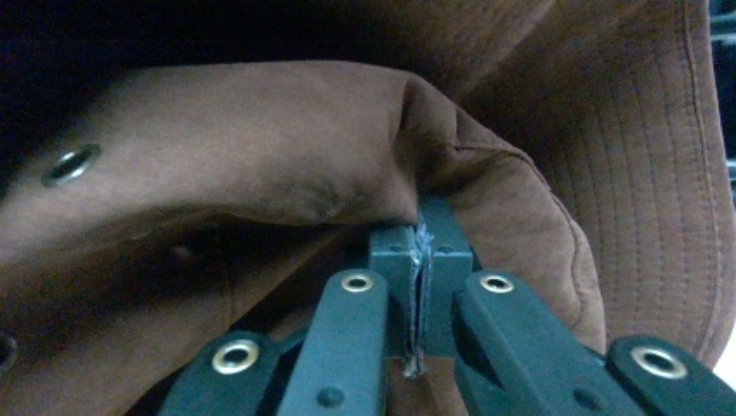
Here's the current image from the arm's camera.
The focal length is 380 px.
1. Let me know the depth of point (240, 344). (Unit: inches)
2.5in
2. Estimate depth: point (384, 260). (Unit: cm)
8.4cm
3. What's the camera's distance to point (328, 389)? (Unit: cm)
5.1cm
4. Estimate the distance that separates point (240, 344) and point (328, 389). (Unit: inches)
0.8in
